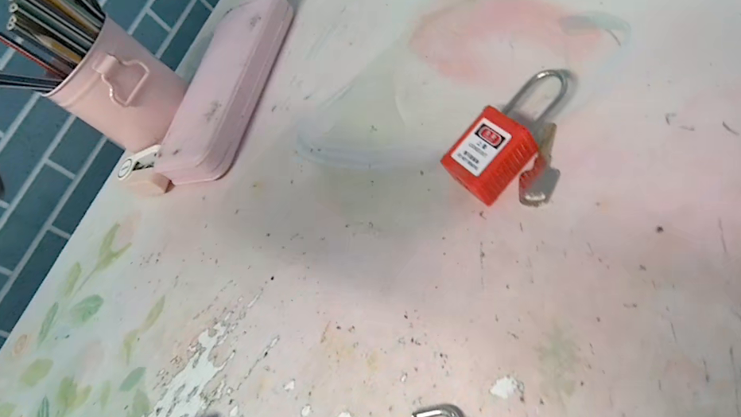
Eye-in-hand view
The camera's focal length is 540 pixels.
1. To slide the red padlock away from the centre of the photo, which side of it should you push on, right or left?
left
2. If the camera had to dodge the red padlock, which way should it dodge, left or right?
left
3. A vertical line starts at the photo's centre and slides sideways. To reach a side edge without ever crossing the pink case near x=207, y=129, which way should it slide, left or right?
right
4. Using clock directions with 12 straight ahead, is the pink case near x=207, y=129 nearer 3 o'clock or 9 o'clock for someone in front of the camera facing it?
3 o'clock
